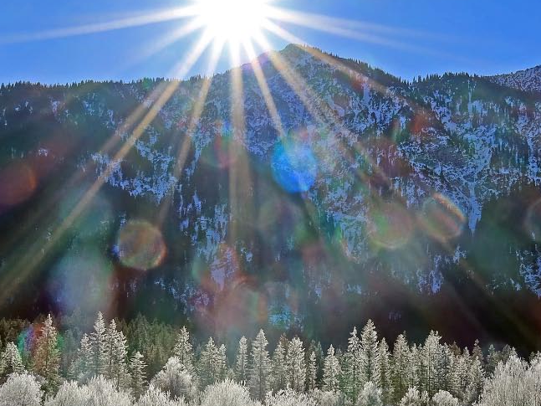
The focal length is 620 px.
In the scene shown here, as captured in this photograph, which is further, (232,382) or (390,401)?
(390,401)

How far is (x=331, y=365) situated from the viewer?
6654cm

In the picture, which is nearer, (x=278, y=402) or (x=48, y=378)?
(x=278, y=402)

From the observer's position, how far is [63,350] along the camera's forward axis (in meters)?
58.9

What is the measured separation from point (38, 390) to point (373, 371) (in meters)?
38.6

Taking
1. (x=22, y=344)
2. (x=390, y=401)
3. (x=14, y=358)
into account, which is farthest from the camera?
(x=22, y=344)

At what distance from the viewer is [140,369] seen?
5611 centimetres

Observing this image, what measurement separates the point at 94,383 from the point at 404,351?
43267mm

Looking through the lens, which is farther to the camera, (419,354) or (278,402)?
(419,354)

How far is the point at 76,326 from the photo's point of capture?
7450cm

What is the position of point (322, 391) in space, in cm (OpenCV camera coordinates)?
(501, 1853, 6095)

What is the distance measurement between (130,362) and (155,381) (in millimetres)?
6571

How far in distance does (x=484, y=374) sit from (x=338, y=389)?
15945 mm

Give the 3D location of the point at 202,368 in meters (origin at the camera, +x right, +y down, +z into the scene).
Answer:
(-6.78, 16.56, 61.32)

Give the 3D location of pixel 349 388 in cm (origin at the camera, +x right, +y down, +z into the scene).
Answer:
(771, 1823, 6115)

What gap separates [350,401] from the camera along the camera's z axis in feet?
191

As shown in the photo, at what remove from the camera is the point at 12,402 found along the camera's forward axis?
32.7 meters

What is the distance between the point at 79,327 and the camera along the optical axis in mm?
75377

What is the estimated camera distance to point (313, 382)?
7086 cm

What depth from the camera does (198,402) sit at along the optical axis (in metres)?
42.4

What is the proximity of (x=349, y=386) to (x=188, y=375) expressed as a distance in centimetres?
1678

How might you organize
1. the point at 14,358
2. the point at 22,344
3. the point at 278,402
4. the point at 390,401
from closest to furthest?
the point at 278,402 → the point at 14,358 → the point at 390,401 → the point at 22,344

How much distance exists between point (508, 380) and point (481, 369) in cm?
4223
